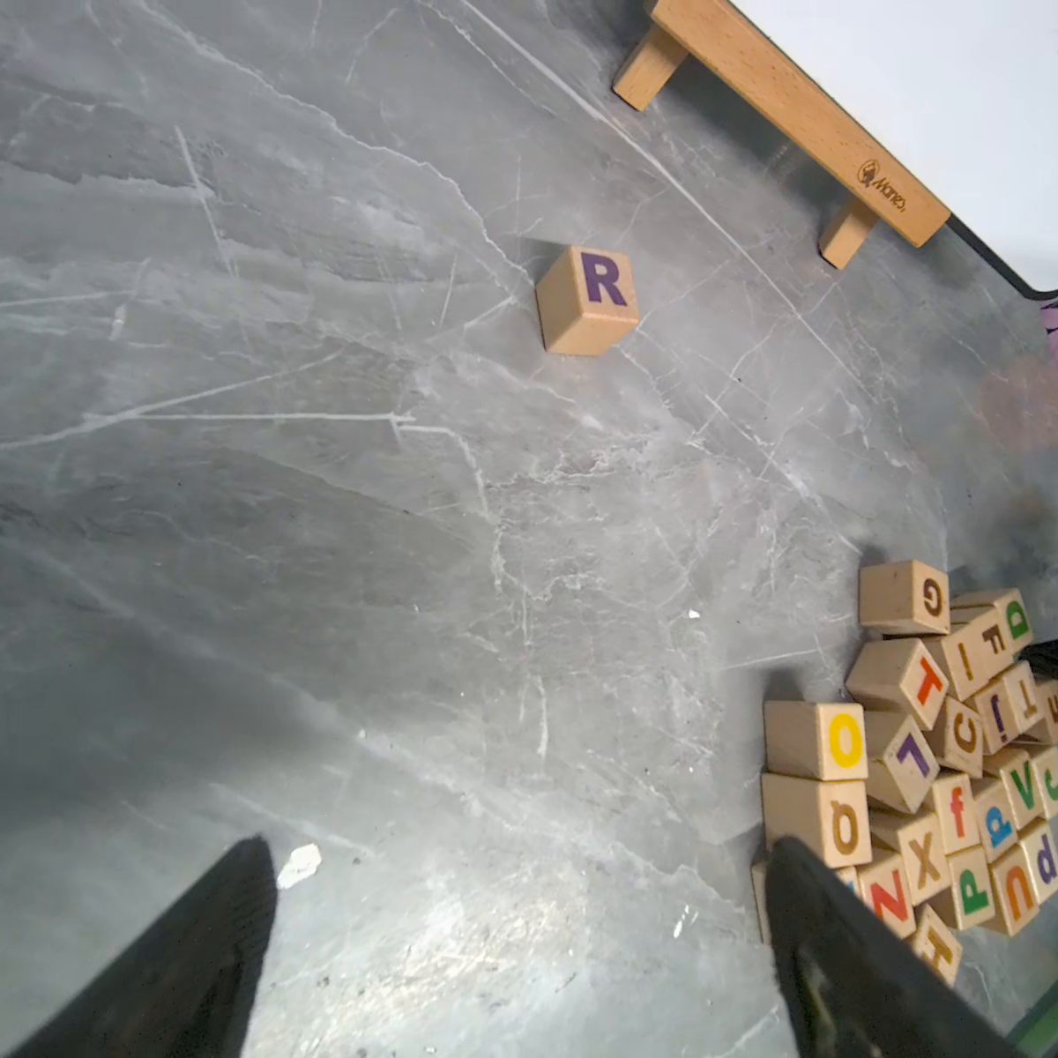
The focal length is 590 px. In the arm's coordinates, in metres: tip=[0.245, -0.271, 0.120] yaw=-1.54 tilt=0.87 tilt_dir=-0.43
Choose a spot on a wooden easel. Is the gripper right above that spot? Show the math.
Wooden easel: pixel (884, 192)
Spot straight below the gripper: (369, 794)
Offset right in the image ≈ 0.236 m
Offset up in the image ≈ 0.272 m
Image right, in the arm's axes = (cos(yaw), sin(yaw)) = (cos(-1.54), sin(-1.54)) = (0.031, -1.000)
Image up, in the arm's axes = (-sin(yaw), cos(yaw)) = (1.000, 0.031)
Move = offset right × image right + offset up × image up = 0.236 × (0.031, -1.000) + 0.272 × (1.000, 0.031) = (0.279, -0.228) m
New position = tip + move = (0.245, -0.271) + (0.279, -0.228) = (0.524, -0.499) m
Length of the move = √(0.279² + (-0.228)²) = 0.360 m
Lined up (within 0.02 m)? 0.360 ≥ 0.02, so no
